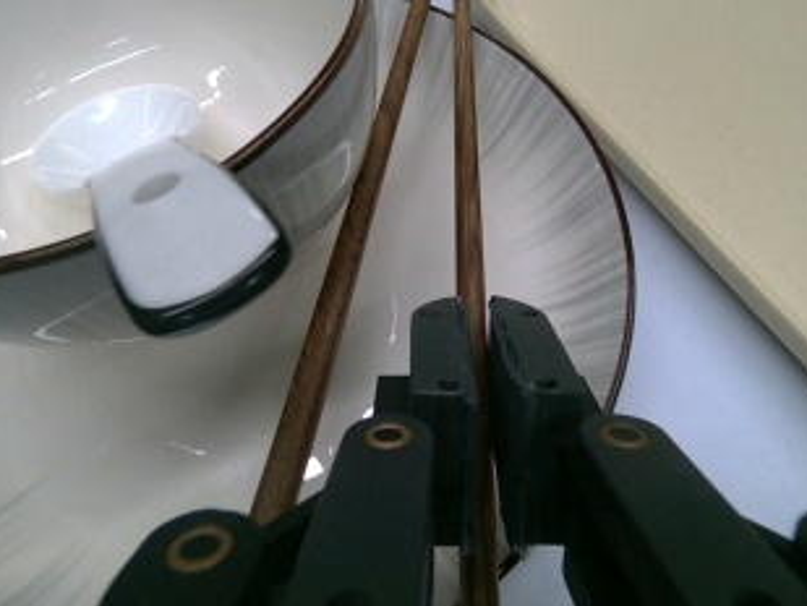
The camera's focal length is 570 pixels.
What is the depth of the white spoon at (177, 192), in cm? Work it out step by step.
True size ≈ 1.6 cm
Edge pixels: (99, 245), (221, 164)
Apparent size = √((221 − 99)² + (245 − 164)²) = 146 px
Distance = focal length × true size ÷ apparent size = 570 × 1.6 ÷ 146 = 6.2 cm
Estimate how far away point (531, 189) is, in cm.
14.8
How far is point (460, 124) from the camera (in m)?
0.146
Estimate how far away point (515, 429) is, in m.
0.081
